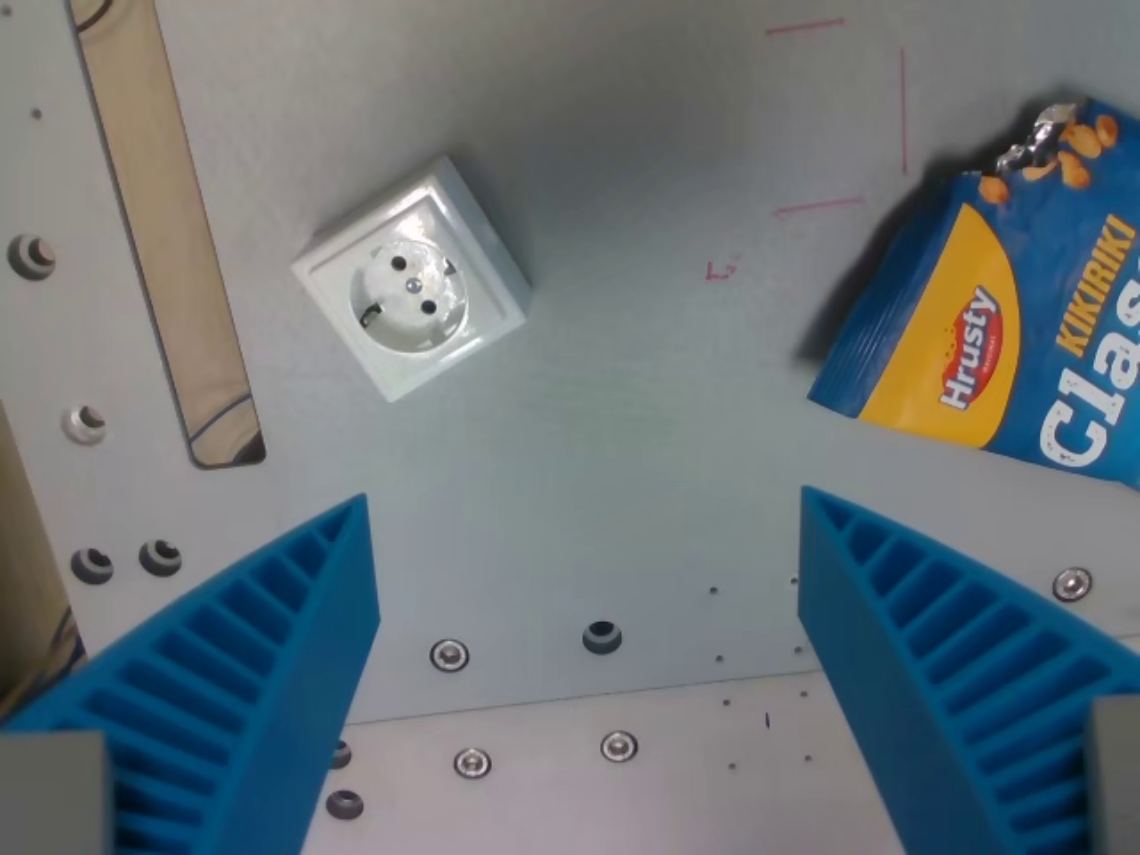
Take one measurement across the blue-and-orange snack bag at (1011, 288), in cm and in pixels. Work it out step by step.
Actual size ≈ 13.0 cm
Edge pixels: (972, 447), (1057, 104)
Size in pixels = √((1057 - 972)² + (447 - 104)²) = 353 px
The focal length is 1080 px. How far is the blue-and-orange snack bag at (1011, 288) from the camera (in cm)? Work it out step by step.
Distance from the camera = focal length × actual size / size in pixels = 1080 × 13.0 / 353 = 39.8 cm
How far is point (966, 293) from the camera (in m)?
0.404
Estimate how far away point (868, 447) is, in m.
0.464
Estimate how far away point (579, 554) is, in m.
0.483
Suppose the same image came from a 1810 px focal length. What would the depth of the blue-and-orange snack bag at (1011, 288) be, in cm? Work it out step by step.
Distance from the camera = focal length × actual size / size in pixels = 1810 × 13.0 / 353 = 66.7 cm
